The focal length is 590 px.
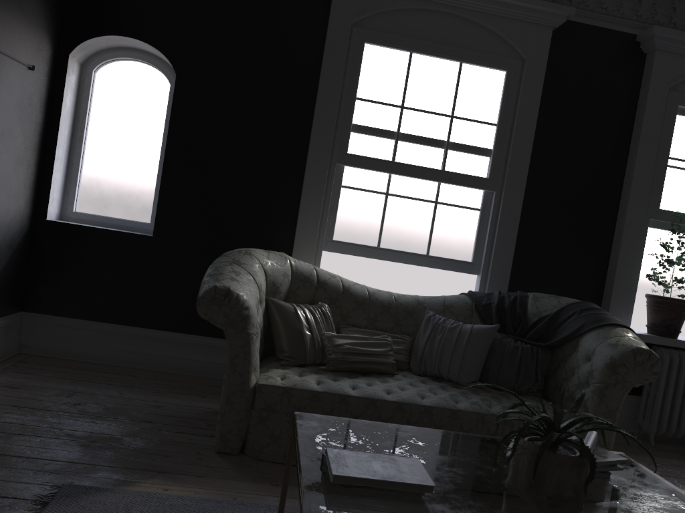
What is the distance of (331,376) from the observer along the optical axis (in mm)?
3656

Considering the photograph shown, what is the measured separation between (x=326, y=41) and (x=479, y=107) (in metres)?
1.38

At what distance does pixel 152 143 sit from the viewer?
200 inches

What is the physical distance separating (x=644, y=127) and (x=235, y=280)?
3806 millimetres

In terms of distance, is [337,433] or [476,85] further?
[476,85]

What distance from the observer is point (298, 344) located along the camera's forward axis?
12.5ft

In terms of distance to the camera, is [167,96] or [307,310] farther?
[167,96]

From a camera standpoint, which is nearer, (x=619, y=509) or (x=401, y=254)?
(x=619, y=509)

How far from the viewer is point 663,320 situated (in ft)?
16.5

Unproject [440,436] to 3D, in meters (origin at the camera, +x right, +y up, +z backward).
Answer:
(0.39, -0.68, -2.39)

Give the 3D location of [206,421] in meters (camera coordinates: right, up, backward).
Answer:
(-0.87, -0.99, -3.81)

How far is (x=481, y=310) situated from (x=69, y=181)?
3.54 m

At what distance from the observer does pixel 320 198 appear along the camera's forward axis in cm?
480

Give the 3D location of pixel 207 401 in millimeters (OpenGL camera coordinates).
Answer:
(-963, -955, -4237)

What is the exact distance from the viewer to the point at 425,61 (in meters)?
4.88

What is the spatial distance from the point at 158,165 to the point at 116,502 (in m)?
3.19

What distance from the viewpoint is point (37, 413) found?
3.49m

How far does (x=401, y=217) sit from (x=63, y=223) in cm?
273

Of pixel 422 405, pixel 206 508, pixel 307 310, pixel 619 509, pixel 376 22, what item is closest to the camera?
pixel 619 509

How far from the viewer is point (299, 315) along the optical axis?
390cm

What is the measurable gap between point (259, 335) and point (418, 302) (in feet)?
4.65

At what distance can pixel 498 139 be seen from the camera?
496cm

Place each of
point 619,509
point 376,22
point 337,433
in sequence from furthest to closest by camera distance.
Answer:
point 376,22, point 337,433, point 619,509
